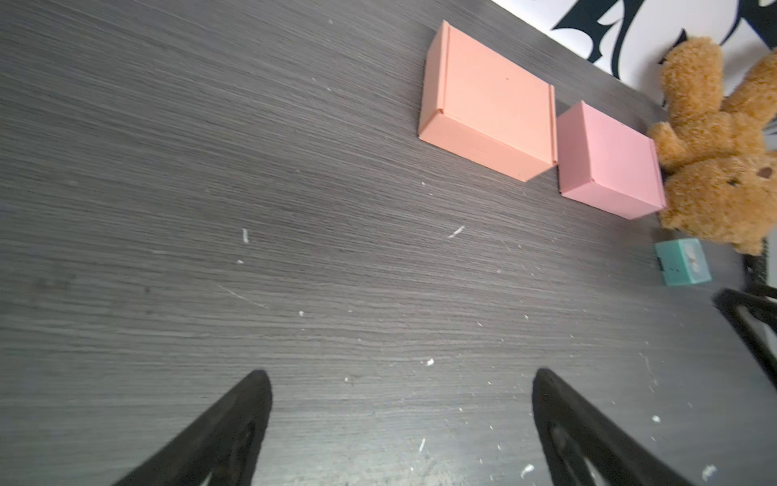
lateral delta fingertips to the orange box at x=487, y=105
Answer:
To be in line with the orange box at x=487, y=105, the fingertips should slide 9.1 centimeters right.
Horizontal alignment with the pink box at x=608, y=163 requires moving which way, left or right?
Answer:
From the hand's current position, the pink box at x=608, y=163 is to the right.
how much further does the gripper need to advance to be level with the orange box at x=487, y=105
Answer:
Measured along the approach axis, the fingertips are short of the orange box at x=487, y=105 by 23.2 centimeters.
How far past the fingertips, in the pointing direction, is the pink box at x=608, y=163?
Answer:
The along-axis distance from the fingertips to the pink box at x=608, y=163 works out to 27.3 centimeters.
